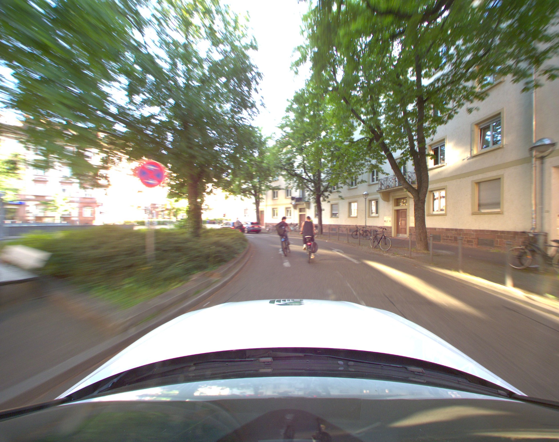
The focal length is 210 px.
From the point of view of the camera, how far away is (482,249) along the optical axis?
10094mm

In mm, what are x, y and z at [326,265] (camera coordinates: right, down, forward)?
(1462, 1532, 7164)

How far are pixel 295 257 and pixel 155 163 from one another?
6.04 meters

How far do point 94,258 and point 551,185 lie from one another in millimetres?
14612

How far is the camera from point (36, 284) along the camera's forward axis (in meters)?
4.18

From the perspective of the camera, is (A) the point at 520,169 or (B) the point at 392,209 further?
(B) the point at 392,209

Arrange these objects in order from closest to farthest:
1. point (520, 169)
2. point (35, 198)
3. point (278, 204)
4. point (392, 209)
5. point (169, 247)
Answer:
point (169, 247), point (520, 169), point (392, 209), point (278, 204), point (35, 198)

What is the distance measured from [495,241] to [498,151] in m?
4.18

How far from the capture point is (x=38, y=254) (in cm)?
379

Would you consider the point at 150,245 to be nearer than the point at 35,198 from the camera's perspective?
Yes

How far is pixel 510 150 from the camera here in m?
9.28

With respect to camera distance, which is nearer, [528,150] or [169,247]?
[169,247]

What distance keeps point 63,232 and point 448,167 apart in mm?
18096

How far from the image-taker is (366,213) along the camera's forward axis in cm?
1987

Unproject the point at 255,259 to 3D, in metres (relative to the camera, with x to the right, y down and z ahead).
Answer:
(-1.14, 1.58, 8.52)

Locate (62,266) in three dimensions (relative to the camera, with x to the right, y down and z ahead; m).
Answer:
(-4.83, 1.01, 4.56)

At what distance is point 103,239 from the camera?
5.31 m

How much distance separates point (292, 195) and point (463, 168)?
21.9 metres

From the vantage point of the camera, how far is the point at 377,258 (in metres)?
8.71

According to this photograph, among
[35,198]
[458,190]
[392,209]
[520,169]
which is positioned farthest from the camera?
[35,198]

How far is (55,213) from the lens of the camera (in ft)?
128

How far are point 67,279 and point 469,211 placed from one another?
16219mm

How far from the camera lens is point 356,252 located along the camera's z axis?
33.9ft
